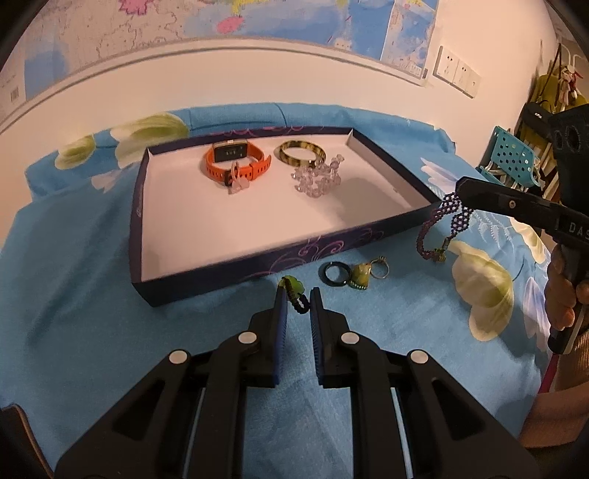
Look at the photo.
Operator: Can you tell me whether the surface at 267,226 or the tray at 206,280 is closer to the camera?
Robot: tray at 206,280
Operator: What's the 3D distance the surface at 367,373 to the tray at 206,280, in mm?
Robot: 108
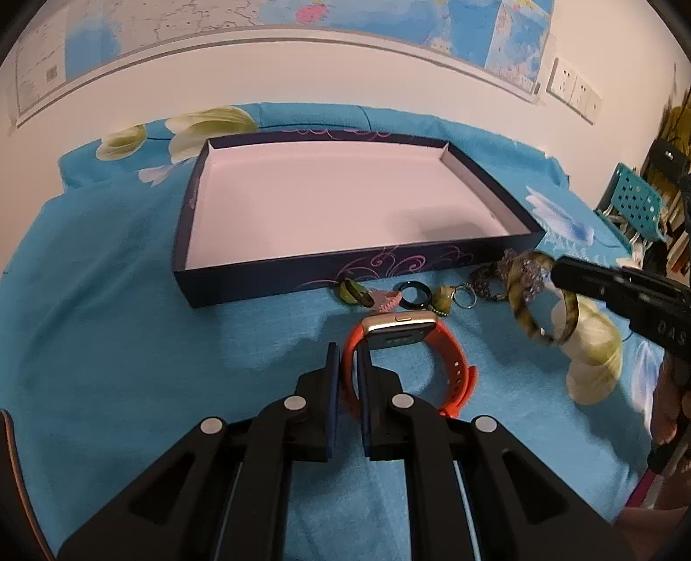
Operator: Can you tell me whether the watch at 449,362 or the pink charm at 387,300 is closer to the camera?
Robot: watch
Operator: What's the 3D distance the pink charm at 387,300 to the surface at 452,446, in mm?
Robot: 104
